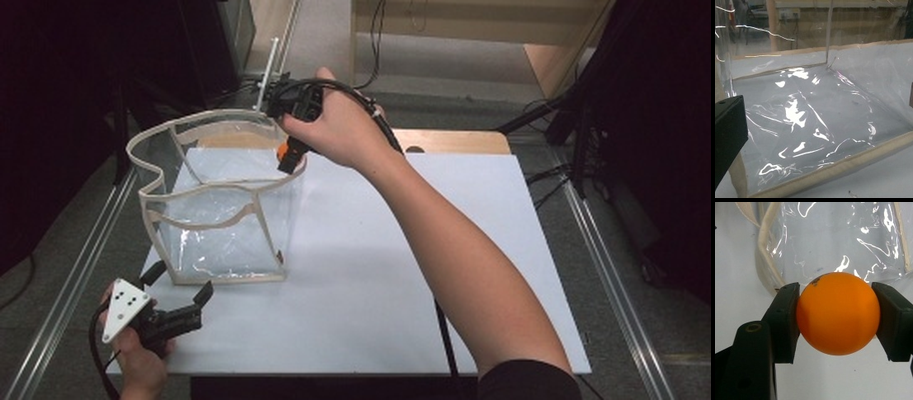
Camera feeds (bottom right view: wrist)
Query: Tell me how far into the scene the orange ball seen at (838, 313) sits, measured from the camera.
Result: Approximately 8 cm.
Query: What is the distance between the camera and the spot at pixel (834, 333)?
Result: Approximately 8 cm.
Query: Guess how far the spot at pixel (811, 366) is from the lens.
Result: Approximately 32 cm.
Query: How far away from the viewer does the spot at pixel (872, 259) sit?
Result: Approximately 32 cm.
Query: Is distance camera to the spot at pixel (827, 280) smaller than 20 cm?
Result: Yes.
